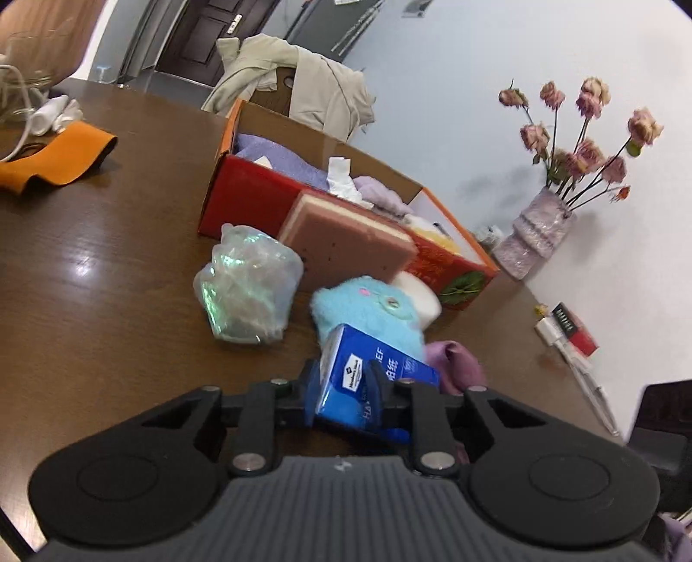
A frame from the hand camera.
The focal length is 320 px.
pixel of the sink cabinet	not visible
range to the blue plush	224 millimetres
pixel of the red box	241,195
the desk at pixel 86,302 depth estimate	139 millimetres
pixel 297,233 depth estimate	218 millimetres
distance camera to the sponge block	233 millimetres
pixel 604,383/pixel 349,244 closer to camera	pixel 349,244
